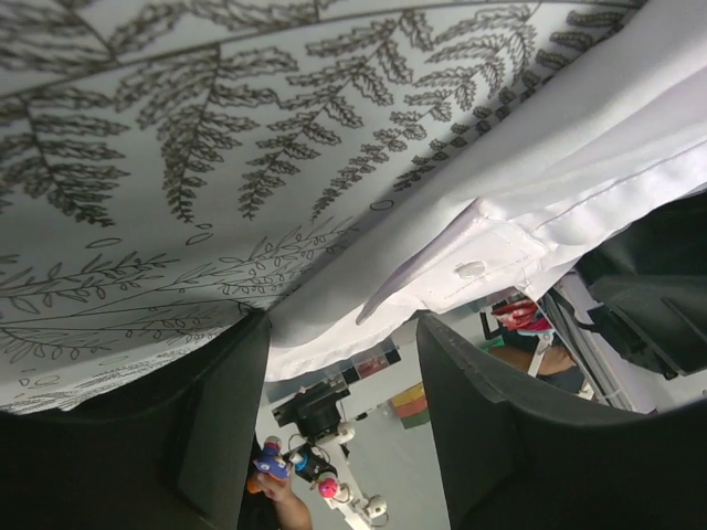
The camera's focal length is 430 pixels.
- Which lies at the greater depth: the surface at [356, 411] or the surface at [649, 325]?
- the surface at [356, 411]
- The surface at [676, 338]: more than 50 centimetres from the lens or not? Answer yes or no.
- no
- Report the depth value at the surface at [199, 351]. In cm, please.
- about 10 centimetres
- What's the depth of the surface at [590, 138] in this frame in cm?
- about 8 centimetres
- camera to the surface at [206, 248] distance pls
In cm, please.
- about 9 centimetres
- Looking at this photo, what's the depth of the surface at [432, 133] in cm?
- about 8 centimetres
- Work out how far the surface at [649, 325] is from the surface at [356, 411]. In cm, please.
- about 262 centimetres
